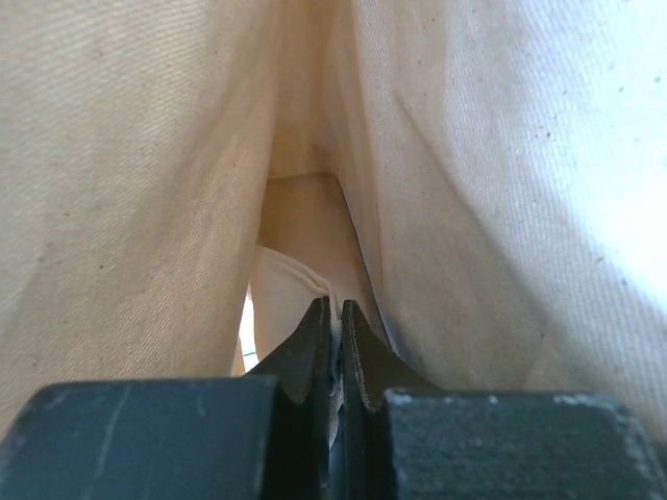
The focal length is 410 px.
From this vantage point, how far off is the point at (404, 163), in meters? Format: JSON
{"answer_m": 0.105}
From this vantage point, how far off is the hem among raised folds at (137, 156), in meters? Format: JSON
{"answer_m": 0.082}
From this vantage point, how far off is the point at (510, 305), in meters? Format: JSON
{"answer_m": 0.072}
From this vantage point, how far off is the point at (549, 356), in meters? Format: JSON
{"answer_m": 0.063}
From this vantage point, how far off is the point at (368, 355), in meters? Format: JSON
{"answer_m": 0.089}
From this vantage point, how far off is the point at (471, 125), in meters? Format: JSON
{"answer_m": 0.071}
